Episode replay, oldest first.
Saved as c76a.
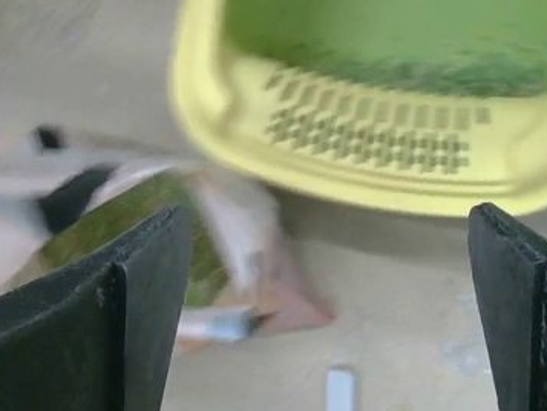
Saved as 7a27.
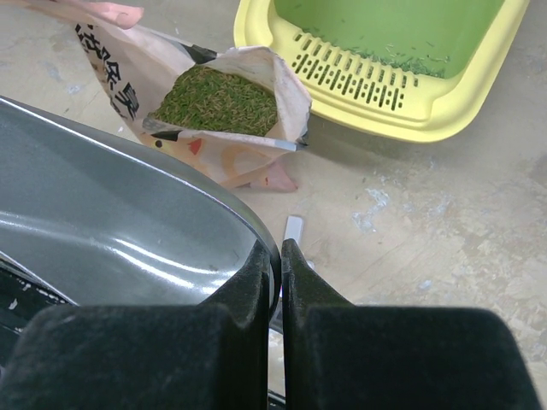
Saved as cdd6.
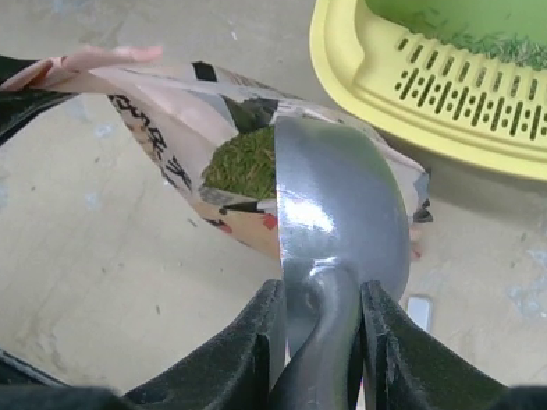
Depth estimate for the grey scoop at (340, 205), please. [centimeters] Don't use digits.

Fifteen centimetres

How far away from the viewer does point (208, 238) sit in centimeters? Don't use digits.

Fifty-two centimetres

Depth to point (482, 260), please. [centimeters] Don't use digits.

Forty-four centimetres

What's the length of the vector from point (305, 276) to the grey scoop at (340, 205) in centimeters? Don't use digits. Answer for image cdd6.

Two centimetres

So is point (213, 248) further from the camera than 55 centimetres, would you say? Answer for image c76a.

No

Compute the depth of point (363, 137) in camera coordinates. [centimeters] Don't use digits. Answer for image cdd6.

Eighteen centimetres

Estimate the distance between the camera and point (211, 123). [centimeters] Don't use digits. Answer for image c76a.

Thirty-eight centimetres

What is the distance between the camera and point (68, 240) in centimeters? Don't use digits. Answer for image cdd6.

Fifty-seven centimetres

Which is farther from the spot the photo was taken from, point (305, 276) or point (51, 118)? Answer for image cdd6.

Point (51, 118)

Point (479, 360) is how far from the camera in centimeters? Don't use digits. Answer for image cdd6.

Forty-four centimetres

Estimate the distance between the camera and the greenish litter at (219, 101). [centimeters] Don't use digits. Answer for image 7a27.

Thirty-six centimetres

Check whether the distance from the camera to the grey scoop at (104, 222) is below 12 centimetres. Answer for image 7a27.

No

